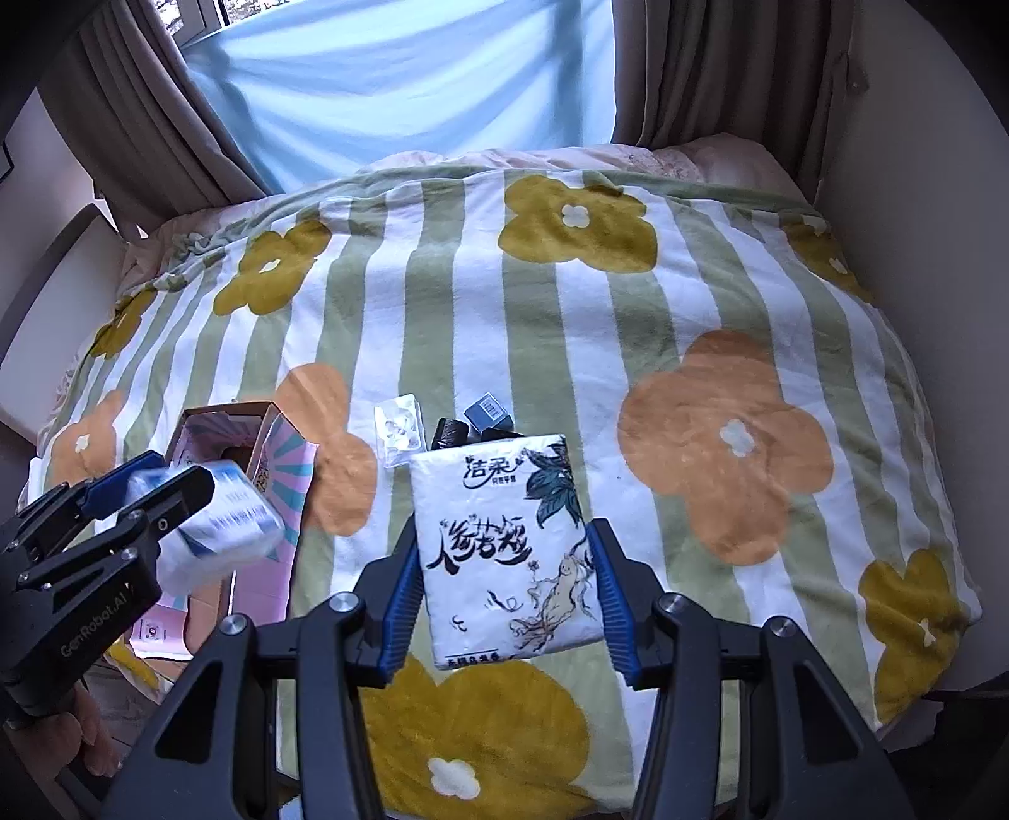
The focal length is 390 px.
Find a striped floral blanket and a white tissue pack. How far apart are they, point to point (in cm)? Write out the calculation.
Striped floral blanket: at (733, 400), depth ≈ 40.9 cm
White tissue pack: at (506, 556), depth ≈ 9.7 cm
Offset in the image plane ≈ 28.5 cm
Depth offset = 40.9 - 9.7 = 31.2 cm
Total distance = √(offset in the image plane² + depth offset²) = √(28.5² + 31.2²) = 42.3 cm
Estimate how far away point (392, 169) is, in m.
0.621
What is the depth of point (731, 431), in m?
0.393
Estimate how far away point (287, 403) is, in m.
0.478
